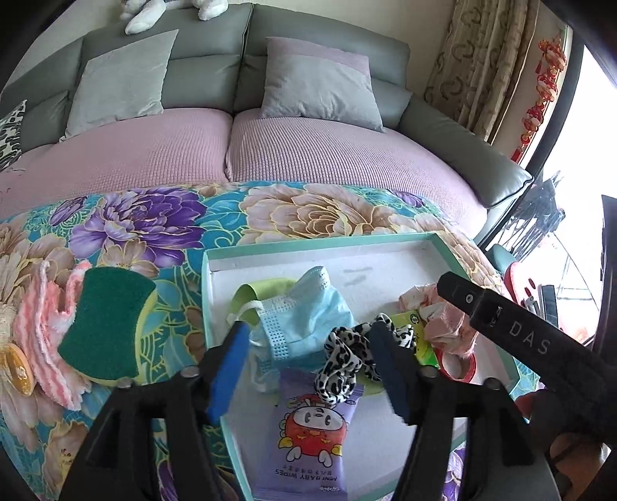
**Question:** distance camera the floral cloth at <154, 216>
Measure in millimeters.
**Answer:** 246

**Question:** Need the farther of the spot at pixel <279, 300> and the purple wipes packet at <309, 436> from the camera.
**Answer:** spot at pixel <279, 300>

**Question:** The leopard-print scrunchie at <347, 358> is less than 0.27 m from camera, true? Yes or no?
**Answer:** Yes.

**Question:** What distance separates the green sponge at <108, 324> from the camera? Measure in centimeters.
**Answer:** 12.7

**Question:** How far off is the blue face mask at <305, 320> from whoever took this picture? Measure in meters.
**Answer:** 0.165

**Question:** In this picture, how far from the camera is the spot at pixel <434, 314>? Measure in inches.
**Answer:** 7.0

